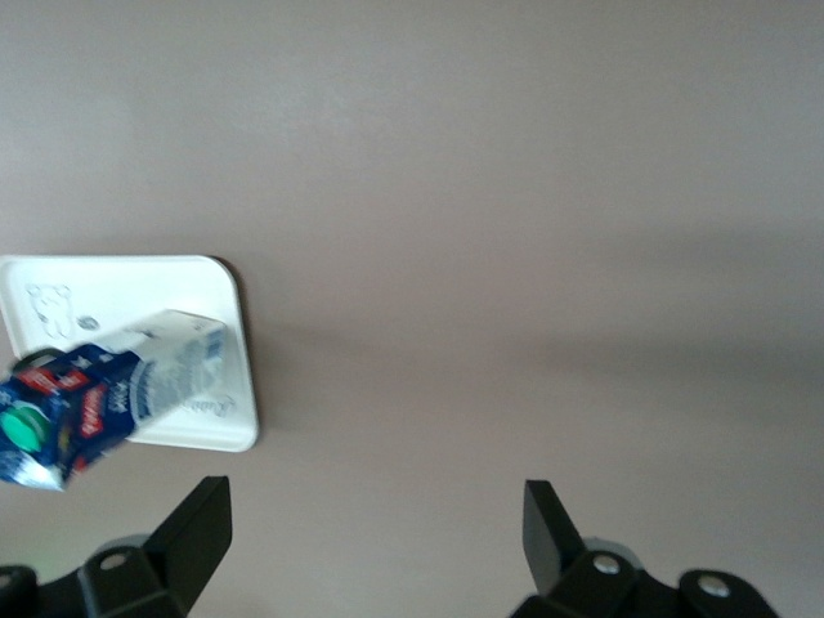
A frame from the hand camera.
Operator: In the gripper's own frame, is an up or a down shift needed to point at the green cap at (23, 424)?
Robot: down
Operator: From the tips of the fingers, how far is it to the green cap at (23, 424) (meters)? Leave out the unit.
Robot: 0.316
